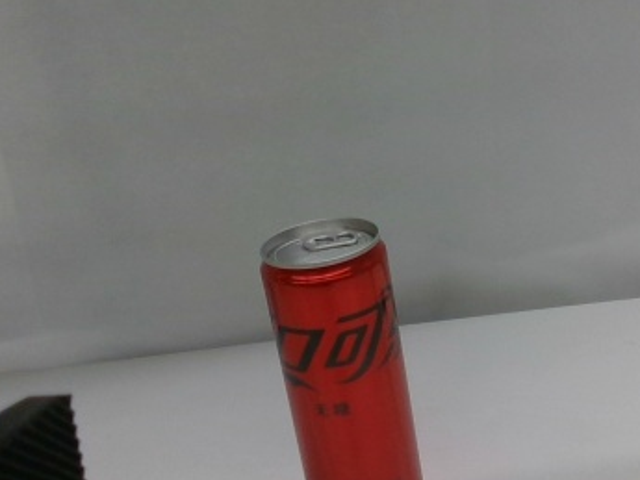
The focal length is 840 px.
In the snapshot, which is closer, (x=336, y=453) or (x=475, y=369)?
(x=336, y=453)

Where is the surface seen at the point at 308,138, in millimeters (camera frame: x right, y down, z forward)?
(-8, -71, 584)

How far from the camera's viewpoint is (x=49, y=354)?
0.647 meters

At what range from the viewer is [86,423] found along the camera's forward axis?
21.79 inches

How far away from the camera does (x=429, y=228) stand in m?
0.607

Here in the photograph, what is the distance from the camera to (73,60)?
1.860 ft

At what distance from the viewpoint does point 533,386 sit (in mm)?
497

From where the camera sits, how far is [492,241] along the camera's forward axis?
0.609 metres

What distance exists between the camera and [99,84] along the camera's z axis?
57.3 centimetres

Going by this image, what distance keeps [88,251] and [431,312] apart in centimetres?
25.4

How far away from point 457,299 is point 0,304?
0.334 meters

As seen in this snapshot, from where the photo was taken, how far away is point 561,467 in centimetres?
42.2

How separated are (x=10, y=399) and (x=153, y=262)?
0.134m

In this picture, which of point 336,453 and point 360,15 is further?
point 360,15

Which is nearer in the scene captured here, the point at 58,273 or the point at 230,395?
the point at 230,395

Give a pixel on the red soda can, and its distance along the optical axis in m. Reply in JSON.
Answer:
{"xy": [344, 386], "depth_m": 0.362}

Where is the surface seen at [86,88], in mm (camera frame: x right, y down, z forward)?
(-155, -101, 574)

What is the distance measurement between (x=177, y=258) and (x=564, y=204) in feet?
0.933
